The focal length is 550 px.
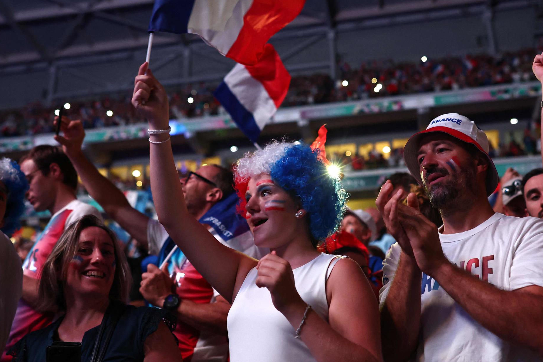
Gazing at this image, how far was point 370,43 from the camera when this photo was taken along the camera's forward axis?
2012 cm

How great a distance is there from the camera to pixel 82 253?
2417 mm

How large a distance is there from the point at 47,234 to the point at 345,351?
2.21 m

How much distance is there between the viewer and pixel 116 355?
2.11 metres

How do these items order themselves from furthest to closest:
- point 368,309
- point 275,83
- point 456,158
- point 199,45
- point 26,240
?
point 199,45 > point 26,240 > point 275,83 > point 456,158 > point 368,309

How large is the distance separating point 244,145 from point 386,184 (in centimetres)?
1855

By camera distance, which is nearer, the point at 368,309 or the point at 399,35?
the point at 368,309

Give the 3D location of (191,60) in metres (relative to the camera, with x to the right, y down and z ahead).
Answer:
(-3.12, -4.75, 21.64)

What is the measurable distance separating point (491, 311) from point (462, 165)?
0.66 metres

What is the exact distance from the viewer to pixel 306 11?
19.9 m

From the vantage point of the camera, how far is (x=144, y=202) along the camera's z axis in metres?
6.74

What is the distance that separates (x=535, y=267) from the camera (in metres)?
1.65

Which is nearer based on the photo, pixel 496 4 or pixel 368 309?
pixel 368 309

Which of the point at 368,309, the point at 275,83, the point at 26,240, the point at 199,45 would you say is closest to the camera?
the point at 368,309

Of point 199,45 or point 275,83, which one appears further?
point 199,45

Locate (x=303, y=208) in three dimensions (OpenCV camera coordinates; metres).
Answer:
(0.11, 0.10, 1.96)

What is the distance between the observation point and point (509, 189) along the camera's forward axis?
3392 mm

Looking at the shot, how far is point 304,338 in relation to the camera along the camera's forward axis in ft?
4.93

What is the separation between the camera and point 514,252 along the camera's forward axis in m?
1.78

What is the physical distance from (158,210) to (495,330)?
1.18 metres

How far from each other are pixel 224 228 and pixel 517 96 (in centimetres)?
1580

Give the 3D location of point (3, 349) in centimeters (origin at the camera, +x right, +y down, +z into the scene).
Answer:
(-113, 71, 238)

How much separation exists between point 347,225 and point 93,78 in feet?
65.2
